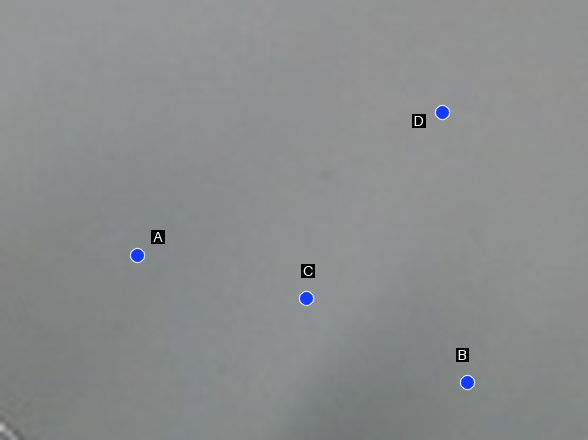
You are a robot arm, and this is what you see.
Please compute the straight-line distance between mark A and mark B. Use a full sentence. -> The estimated distance from mark B to mark A is 71 mm.
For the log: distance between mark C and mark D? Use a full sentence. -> Measured point to point, mark C and mark D are 61 mm apart.
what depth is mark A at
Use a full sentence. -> The range from the camera to mark A is 192 mm.
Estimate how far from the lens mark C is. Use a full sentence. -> From the viewpoint of this photo, mark C is 192 mm away.
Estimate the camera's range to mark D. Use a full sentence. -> Mark D is at a depth of 222 mm.
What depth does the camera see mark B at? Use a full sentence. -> The estimated depth of mark B from the camera is 187 mm.
